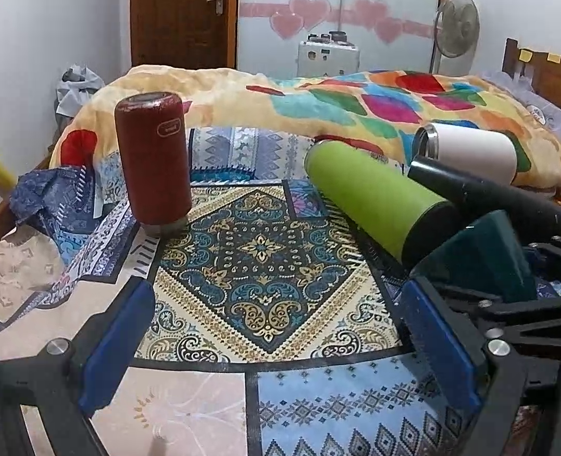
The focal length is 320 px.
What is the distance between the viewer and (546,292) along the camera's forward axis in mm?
221

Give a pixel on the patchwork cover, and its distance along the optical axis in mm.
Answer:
[258,267], 259 mm

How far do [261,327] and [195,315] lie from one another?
47 mm

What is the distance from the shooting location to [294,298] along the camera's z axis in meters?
0.232

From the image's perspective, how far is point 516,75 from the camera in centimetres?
123.3

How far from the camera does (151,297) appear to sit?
0.359 ft

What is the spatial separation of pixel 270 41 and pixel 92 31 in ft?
4.192

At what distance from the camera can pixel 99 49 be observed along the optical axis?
1800 mm

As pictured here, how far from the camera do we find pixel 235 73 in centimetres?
98.6

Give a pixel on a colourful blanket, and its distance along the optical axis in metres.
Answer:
(357, 106), 0.750 metres

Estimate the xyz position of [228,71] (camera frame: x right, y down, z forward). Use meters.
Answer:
(-0.178, -0.527, 0.983)

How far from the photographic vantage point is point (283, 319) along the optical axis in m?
0.215

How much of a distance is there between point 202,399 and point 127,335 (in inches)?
3.79

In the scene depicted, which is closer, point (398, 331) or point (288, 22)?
point (398, 331)

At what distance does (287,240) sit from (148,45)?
271.8cm

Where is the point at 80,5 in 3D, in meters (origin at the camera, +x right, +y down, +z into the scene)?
(-1.294, -1.368, 1.368)

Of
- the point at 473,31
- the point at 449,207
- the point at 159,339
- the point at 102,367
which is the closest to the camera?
the point at 102,367

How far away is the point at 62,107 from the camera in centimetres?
129.6

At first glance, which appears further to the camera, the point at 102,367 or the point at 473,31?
the point at 473,31
